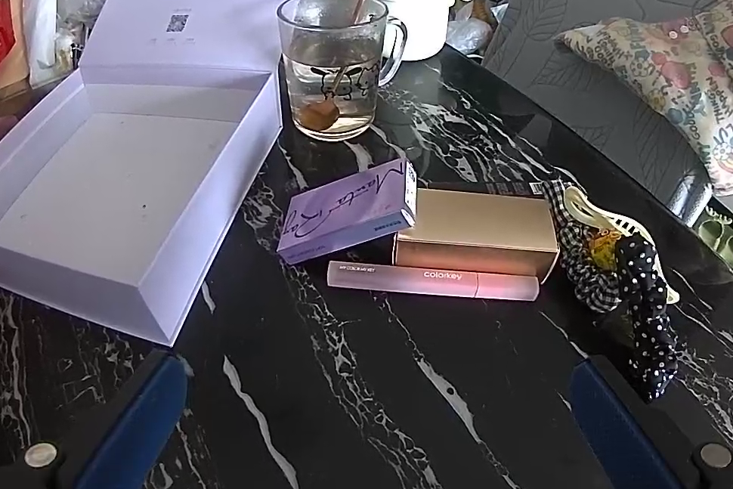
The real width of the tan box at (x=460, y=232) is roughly 5.0 cm.
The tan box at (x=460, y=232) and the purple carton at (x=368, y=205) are 5.7 cm apart.
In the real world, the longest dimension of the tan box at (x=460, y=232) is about 8.9 cm.
